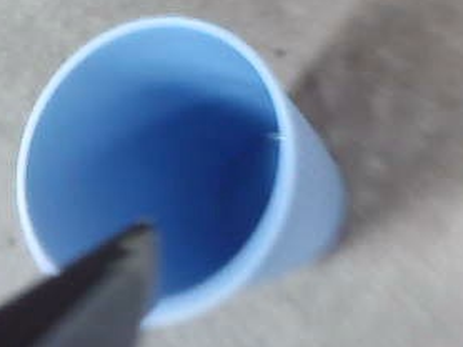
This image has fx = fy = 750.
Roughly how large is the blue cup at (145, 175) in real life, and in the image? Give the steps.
Physical size ≈ 8.3 cm
Opposite edges: (24, 233), (294, 106)
Size in pixels = √((294 − 24)² + (233 − 106)²) = 298 px
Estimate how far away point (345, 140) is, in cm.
30.3
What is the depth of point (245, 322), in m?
0.296
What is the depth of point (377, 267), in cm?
28.8
